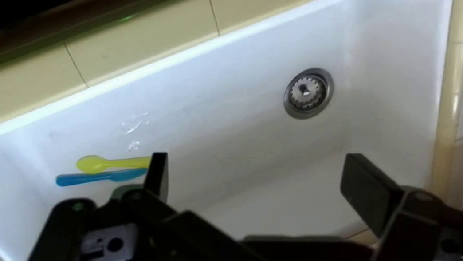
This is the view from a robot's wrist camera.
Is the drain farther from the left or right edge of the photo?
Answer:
left
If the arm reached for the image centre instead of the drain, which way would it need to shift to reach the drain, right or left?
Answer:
right
